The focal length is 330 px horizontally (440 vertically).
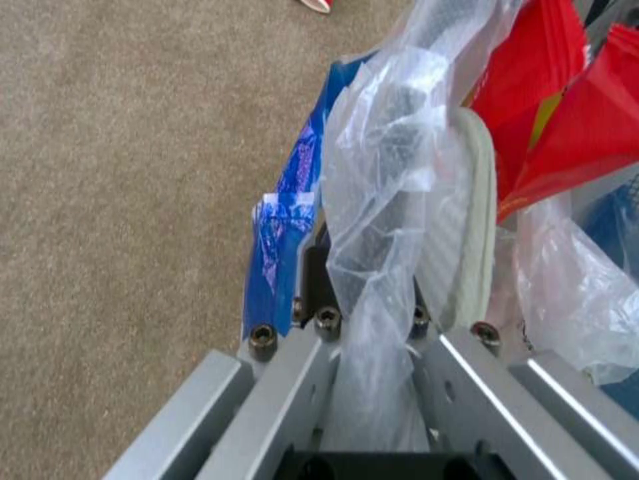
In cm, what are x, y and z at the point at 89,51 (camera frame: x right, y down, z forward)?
(-29.4, -18.3, 41.6)

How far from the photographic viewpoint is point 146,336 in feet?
1.084

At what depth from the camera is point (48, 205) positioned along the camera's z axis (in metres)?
0.350

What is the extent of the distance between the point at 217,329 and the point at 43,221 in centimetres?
20.3

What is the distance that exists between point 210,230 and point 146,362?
12.2 centimetres

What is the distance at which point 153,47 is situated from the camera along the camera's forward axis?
43.6cm

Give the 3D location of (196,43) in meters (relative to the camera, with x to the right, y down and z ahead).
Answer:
(-0.169, -0.206, 0.452)

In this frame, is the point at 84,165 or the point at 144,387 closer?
the point at 144,387

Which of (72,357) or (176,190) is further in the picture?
(176,190)

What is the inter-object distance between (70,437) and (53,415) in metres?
0.022

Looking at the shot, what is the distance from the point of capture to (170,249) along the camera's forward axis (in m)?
0.362

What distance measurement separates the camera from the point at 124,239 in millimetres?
355

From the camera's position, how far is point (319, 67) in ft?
1.576

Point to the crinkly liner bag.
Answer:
[379, 219]

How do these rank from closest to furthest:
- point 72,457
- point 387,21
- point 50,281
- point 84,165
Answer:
point 72,457 < point 50,281 < point 84,165 < point 387,21

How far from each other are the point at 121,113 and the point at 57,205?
109 mm

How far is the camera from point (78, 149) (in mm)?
375

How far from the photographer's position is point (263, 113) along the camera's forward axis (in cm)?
43.8
